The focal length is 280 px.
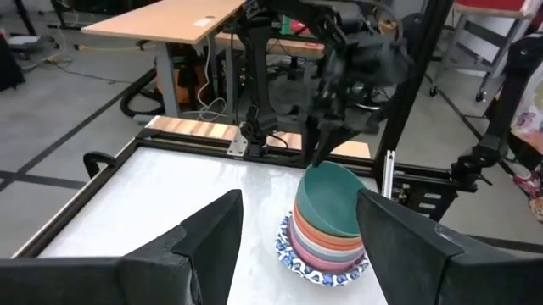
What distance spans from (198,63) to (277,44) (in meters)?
1.191

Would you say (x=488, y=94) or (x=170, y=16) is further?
(x=488, y=94)

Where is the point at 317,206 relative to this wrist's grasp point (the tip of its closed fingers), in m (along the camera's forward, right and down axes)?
(0.394, 0.070, 0.075)

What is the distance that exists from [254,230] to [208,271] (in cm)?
60.6

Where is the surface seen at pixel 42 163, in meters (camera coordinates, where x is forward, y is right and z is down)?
(2.095, -1.784, 0.070)

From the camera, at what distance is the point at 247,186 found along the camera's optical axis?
30.62 inches

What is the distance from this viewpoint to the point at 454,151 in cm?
269.0

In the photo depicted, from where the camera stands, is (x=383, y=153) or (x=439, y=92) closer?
(x=383, y=153)

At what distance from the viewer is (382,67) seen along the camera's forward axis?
1.395 ft

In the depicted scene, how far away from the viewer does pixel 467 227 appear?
1986 mm

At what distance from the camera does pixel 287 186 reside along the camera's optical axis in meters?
0.791

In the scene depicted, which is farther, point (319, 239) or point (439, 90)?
point (439, 90)

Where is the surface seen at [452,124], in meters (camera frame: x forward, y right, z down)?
(3.174, 2.079, -0.349)

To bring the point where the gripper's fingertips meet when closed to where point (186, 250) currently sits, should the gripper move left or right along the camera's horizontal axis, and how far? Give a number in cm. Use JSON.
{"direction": "left", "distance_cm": 3.0}

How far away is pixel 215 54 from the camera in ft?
9.269

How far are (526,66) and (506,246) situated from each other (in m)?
1.887

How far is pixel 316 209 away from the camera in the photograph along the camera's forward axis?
1.643ft

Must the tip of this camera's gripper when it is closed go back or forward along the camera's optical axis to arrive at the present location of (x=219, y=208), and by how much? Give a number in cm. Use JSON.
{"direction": "back", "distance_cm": 2.3}

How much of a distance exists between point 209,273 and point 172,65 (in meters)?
2.659

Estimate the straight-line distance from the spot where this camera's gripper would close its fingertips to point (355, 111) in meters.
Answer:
0.376

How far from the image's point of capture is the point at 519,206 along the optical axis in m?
2.233

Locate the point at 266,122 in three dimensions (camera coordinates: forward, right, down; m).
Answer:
(0.759, -0.020, -0.089)

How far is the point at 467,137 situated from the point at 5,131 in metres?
4.498

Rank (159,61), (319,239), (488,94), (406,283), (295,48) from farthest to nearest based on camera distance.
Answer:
(488,94) → (159,61) → (295,48) → (319,239) → (406,283)

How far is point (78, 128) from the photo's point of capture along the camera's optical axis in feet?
8.366

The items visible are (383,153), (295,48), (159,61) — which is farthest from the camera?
(159,61)

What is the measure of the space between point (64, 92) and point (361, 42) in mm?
3739
